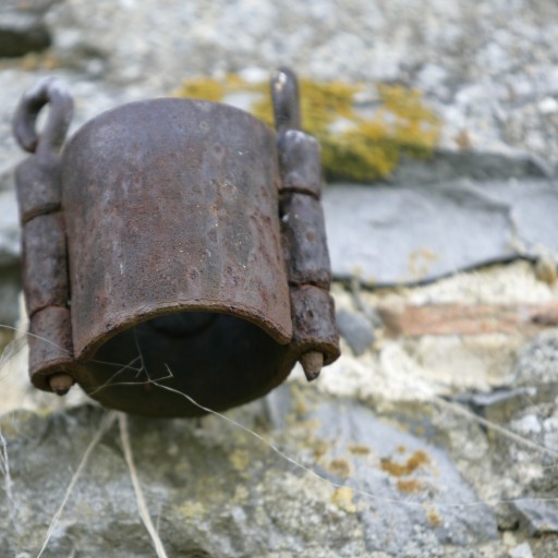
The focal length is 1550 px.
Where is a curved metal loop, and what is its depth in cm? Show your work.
Pixel: (53, 119)
Endpoints: (32, 152), (56, 79)
Apparent span = √((56 - 32)² + (152 - 79)²) = 77 px
Real span ≈ 2.7 cm
Distance from the camera = focal length × real span / apparent span = 1550 × 2.7 / 77 = 54.4 cm
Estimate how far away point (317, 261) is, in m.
0.51
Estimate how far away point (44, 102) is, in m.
0.55
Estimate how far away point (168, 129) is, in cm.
50.3
